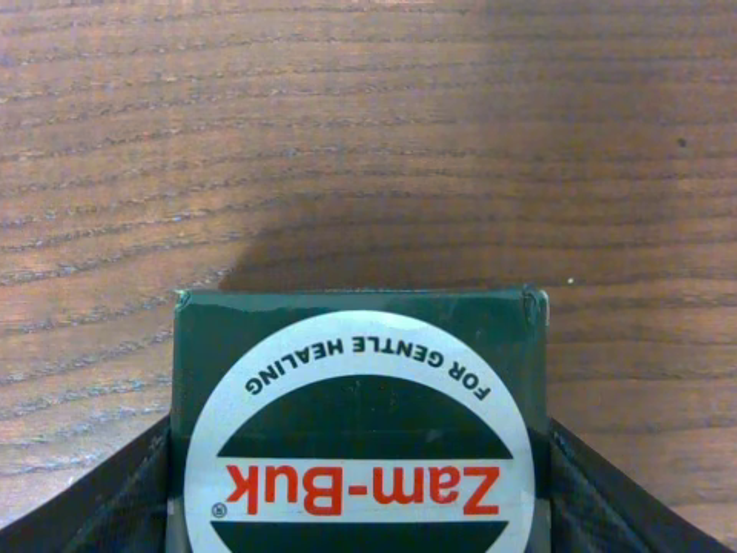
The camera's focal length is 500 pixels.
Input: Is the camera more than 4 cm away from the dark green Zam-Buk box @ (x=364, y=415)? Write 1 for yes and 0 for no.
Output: 1
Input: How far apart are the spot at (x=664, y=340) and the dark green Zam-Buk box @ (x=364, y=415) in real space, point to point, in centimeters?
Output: ~7.2 cm
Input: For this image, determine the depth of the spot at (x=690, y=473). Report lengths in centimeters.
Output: ~10.7 cm
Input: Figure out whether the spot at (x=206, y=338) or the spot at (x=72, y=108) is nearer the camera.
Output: the spot at (x=206, y=338)
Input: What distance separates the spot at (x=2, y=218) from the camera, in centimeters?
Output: ~10.6 cm
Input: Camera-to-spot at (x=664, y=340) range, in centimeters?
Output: ~10.9 cm
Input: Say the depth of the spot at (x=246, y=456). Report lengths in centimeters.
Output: ~7.7 cm
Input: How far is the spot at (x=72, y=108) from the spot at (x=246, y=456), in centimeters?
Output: ~8.6 cm
